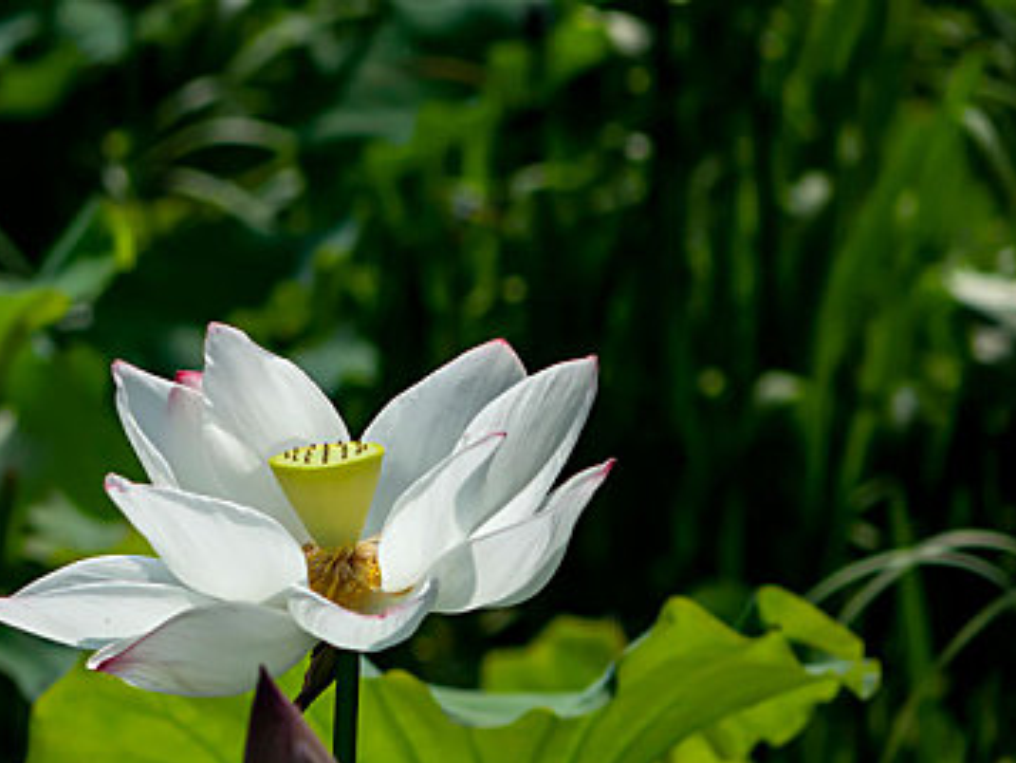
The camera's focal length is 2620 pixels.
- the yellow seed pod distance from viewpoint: 86.5 cm
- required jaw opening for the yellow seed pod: 3.4 cm
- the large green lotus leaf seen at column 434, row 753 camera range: 103.6 cm
